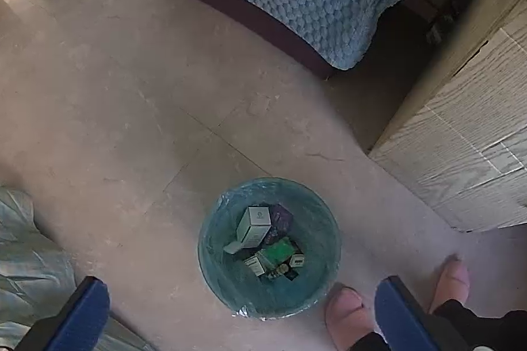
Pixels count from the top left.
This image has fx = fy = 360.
The wood-grain desk cabinet and the round teal trash bin: which is further from the camera?
a) the wood-grain desk cabinet
b) the round teal trash bin
Answer: b) the round teal trash bin
I want to know how far the wood-grain desk cabinet @ (523,131) is from the round teal trash bin @ (209,246).
a) 2.186 metres
b) 0.538 metres
c) 1.084 metres
d) 4.408 metres
Answer: b) 0.538 metres
Let's figure out how wide the round teal trash bin is.
a) 0.482 metres
b) 0.121 metres
c) 0.061 metres
d) 0.242 metres
Answer: d) 0.242 metres
